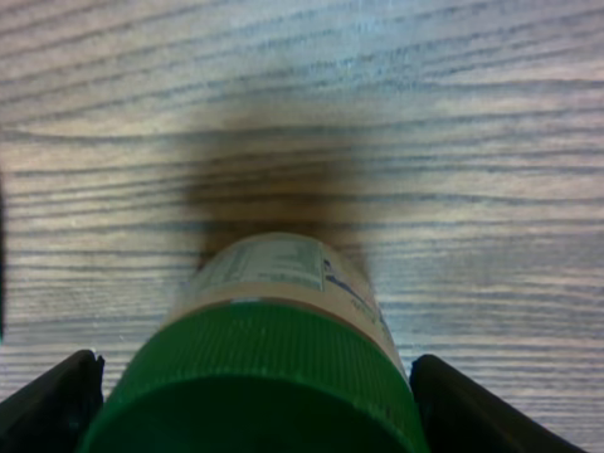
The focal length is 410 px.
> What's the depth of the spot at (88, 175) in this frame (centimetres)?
Approximately 13.7 centimetres.
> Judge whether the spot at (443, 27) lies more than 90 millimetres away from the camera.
Yes.
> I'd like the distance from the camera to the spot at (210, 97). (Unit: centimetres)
13.1 centimetres from the camera.
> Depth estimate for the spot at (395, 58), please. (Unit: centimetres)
The spot at (395, 58) sits about 12.9 centimetres away.
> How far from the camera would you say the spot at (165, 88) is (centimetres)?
It's roughly 13.0 centimetres from the lens.
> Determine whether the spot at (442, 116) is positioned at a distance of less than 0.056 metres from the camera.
No.
